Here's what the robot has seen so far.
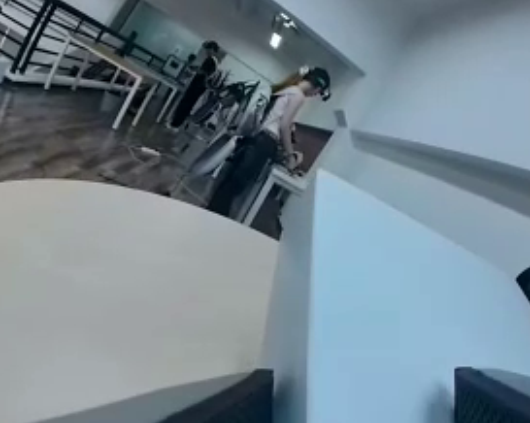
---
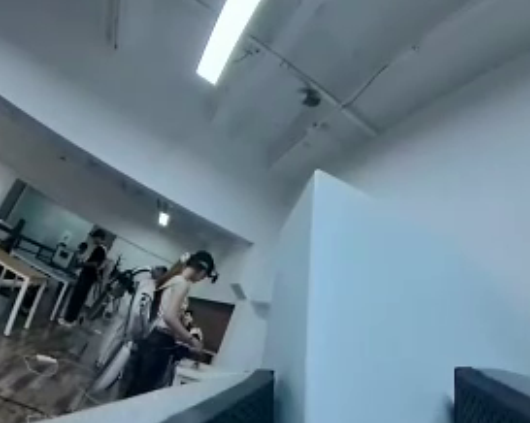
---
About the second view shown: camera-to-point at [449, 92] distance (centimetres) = 177.2
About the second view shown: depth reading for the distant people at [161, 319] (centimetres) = 208.8
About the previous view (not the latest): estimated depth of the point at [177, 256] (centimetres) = 51.6
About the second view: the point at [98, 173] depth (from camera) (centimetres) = 607.0
